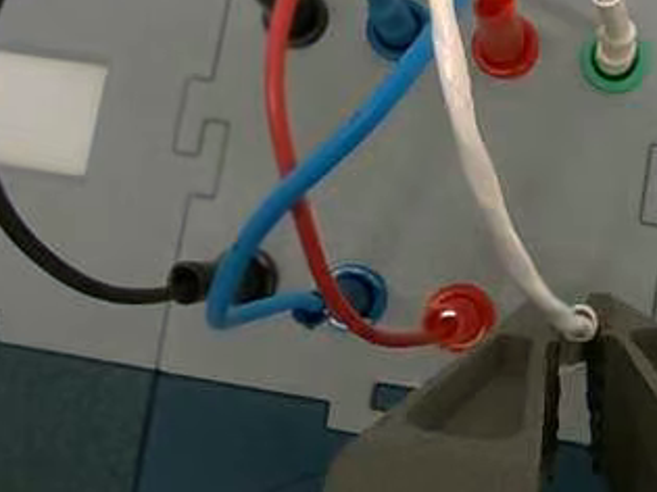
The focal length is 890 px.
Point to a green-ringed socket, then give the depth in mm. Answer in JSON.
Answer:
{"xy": [612, 63], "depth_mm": 169}

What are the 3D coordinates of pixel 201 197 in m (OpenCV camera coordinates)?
(-0.026, -0.011, 0.196)

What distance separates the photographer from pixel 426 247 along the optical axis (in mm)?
183

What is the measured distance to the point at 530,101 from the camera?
17.8cm

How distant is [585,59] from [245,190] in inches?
3.00

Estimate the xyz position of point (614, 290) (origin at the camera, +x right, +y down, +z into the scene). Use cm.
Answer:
(5.7, 0.9, 17.2)

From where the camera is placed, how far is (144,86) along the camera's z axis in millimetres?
201

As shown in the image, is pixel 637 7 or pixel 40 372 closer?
pixel 637 7

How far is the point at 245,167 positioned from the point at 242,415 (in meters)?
0.051

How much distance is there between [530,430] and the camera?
0.288 ft

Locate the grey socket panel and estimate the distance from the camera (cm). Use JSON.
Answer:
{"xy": [163, 199], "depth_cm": 19.8}

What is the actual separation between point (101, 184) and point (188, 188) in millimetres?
20

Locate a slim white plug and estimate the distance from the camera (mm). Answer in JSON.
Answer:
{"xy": [582, 322], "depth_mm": 121}

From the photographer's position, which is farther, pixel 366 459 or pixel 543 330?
pixel 543 330

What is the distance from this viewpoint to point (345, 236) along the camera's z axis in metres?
0.188

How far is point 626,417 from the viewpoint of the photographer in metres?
0.105

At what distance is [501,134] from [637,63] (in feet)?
0.104

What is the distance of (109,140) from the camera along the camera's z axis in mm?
202

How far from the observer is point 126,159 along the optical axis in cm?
20.1

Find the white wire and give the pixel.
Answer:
[457, 88]

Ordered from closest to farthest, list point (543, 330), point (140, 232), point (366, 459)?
point (366, 459) → point (543, 330) → point (140, 232)
